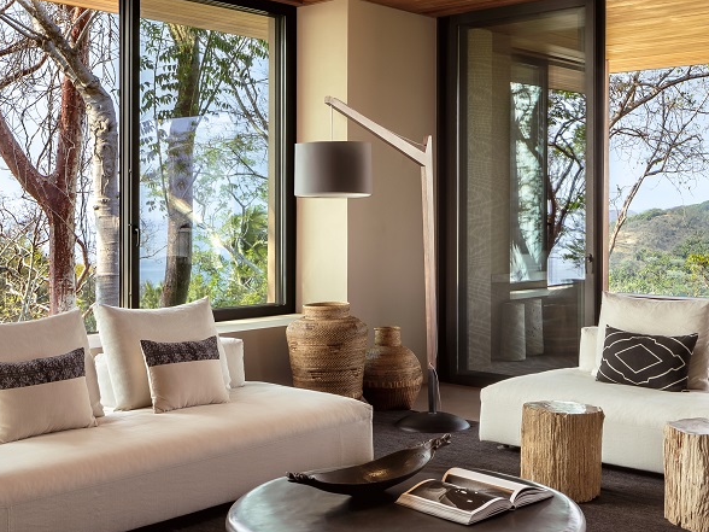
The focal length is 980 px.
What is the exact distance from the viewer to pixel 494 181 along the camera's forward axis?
6863 mm

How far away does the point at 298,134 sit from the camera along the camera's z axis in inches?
267

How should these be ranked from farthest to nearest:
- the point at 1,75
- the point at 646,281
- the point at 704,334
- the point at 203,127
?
1. the point at 646,281
2. the point at 1,75
3. the point at 203,127
4. the point at 704,334

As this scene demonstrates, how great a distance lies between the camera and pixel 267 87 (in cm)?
669

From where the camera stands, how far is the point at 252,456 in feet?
13.8

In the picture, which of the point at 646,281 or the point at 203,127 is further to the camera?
the point at 646,281

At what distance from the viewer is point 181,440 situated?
3.94 m

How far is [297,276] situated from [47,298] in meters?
2.50

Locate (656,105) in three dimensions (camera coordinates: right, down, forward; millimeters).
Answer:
(3302, -1756, 10657)

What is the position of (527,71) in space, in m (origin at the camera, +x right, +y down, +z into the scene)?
(1.19, -1.33, 6.68)

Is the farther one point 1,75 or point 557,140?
point 1,75

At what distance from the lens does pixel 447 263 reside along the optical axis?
7.14 m

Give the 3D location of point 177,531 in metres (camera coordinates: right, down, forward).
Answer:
(-0.69, 1.04, 3.88)

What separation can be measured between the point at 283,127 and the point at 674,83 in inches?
215

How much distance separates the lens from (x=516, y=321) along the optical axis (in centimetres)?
678

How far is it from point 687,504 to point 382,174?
357 cm

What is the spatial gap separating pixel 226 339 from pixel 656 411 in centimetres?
213

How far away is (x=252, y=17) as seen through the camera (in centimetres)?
657

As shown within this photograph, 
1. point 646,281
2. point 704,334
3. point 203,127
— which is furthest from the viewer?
point 646,281

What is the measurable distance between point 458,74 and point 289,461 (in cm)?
366

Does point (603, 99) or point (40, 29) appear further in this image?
point (40, 29)

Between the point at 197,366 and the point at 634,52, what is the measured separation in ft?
17.0

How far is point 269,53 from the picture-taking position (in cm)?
670
